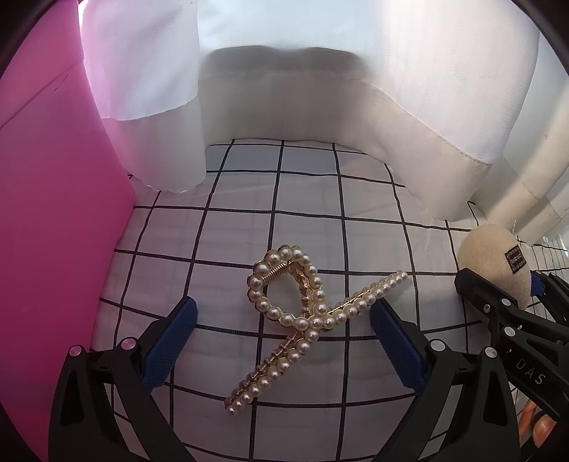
> How far is pixel (249, 384) from me, looking through this camera? In cm, please.
7.8
> How far is it from pixel (107, 191) over to pixel (116, 211)? In cm, please.
1.9
> Pixel (282, 50) to pixel (467, 206), how far? In cm, please.
21.1
> Looking at this photo, what's the depth of pixel (326, 162)? In cm, please.
17.0
> Taking depth into account, what's the distance between pixel (326, 162) and pixel (249, 384)? In cm, please.
16.3
